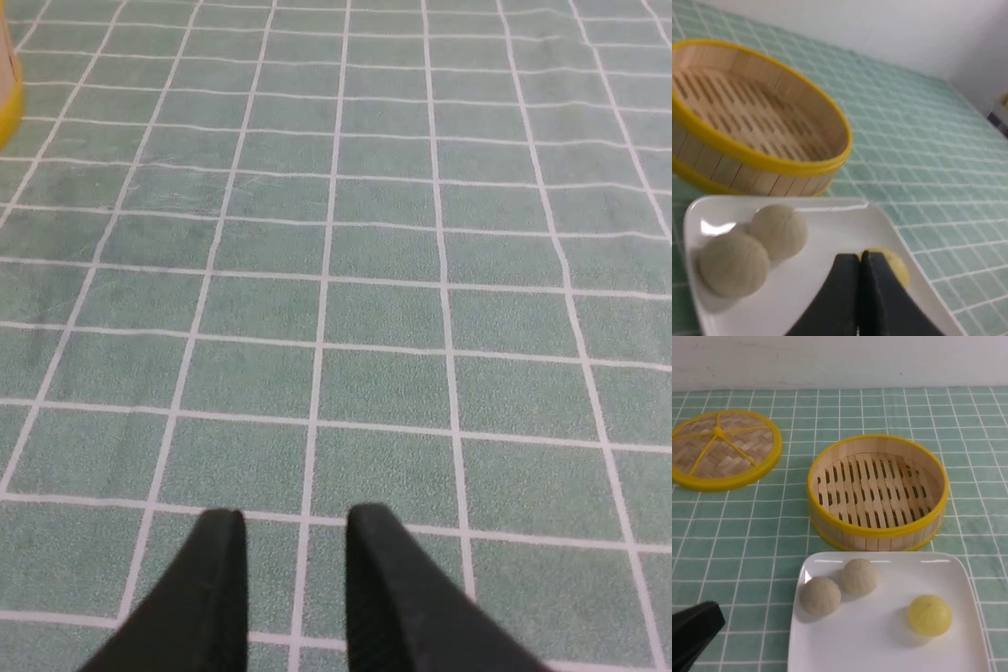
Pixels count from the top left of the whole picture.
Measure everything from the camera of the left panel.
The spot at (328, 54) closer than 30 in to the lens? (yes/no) Yes.
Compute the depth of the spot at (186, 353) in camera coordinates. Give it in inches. 12.3 in or so.
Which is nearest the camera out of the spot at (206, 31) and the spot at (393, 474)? The spot at (393, 474), by the look of it.
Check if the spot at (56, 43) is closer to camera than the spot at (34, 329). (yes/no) No.
